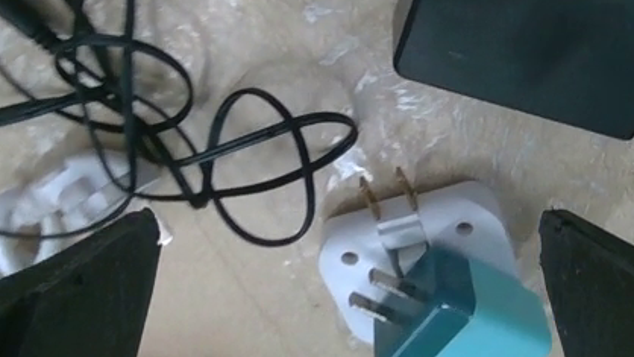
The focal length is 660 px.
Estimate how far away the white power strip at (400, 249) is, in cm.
22.3
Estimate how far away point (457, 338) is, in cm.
20.1
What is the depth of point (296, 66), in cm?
20.4
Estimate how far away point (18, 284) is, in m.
0.102
